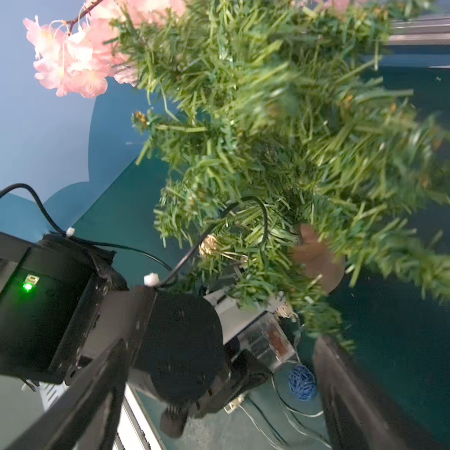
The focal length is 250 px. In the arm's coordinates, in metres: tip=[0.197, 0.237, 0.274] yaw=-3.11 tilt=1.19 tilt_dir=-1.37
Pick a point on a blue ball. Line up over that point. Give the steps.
Blue ball: pixel (303, 381)
Going straight down, the gripper lands at: (310, 414)
Gap right in the image: about -0.002 m
Gap up in the image: about 0.029 m
Image right, in the arm's axes = (cos(yaw), sin(yaw)) = (cos(-3.11), sin(-3.11)) = (-1.000, -0.032)
Image up, in the arm's axes = (-sin(yaw), cos(yaw)) = (0.032, -1.000)
Move = gap right * image right + gap up * image up = -0.002 * (-1.000, -0.032) + 0.029 * (0.032, -1.000) = (0.003, -0.029) m
Target = tip + move = (0.197, 0.237) + (0.003, -0.029) = (0.200, 0.208) m
Length of the move = sqrt(0.003^2 + (-0.029)^2) = 0.029 m
Lined up before moving (within 0.02 m)? 0.029 >= 0.02, so no
